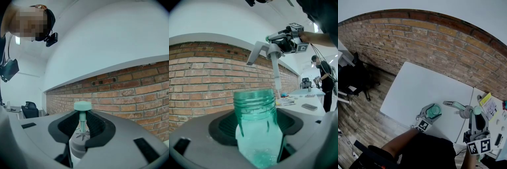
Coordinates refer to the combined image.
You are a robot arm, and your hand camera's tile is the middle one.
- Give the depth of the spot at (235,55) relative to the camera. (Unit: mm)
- about 460 mm
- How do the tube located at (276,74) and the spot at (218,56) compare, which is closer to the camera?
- the tube located at (276,74)
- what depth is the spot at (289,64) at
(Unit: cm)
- about 96.8 cm
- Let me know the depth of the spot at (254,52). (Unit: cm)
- about 14.2 cm
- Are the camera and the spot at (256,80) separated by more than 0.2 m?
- yes
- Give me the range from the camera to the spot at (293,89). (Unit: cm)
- about 131.7 cm
